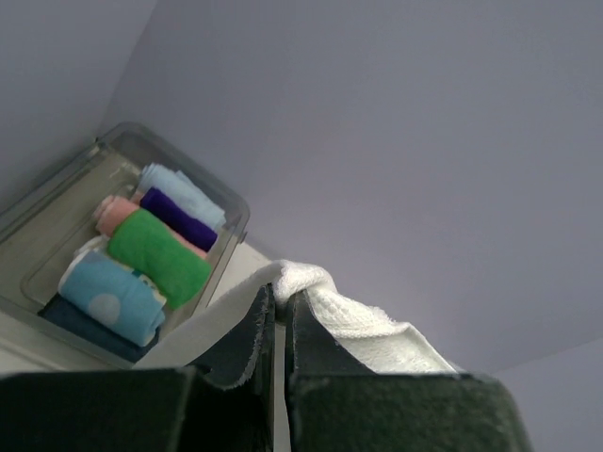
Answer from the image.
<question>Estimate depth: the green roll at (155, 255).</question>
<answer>0.562 m</answer>
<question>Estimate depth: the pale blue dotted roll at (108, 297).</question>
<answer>0.487 m</answer>
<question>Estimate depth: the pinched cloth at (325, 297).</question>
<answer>0.170 m</answer>
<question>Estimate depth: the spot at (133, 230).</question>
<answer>0.551 m</answer>
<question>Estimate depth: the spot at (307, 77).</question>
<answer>0.609 m</answer>
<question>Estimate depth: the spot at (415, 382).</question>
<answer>0.033 m</answer>
